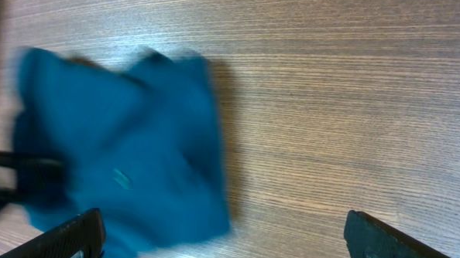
Laterally, the blue knit fabric at column 126, row 125 lies away from the gripper tips by 5 inches to the left.
Ignoring sideways offset, the blue knit fabric at column 126, row 125 is ahead of the fingertips along the gripper's pointing direction by 7 inches.
